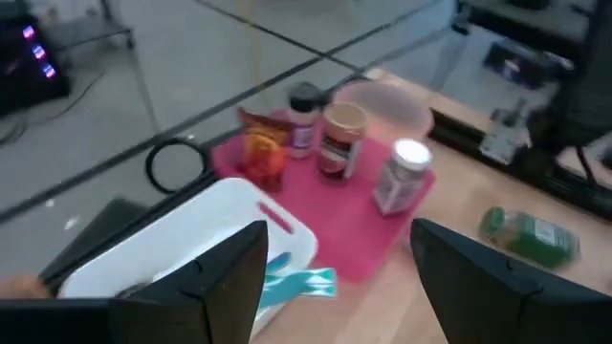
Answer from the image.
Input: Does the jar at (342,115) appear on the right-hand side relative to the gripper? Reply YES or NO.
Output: YES
